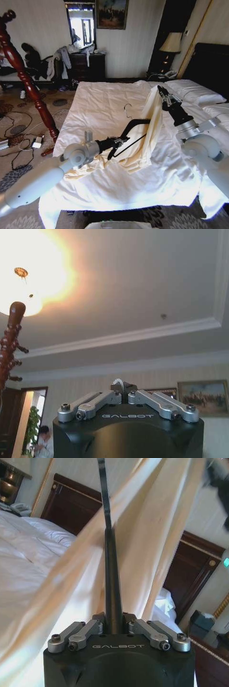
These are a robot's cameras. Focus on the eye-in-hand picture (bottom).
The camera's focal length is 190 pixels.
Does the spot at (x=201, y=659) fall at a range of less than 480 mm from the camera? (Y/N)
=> N
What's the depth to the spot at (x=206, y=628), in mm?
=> 1473
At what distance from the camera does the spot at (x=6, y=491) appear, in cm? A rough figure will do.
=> 217
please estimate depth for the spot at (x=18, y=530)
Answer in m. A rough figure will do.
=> 1.15
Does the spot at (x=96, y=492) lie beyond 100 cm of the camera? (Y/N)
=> Y
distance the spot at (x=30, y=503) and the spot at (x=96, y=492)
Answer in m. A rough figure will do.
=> 0.95
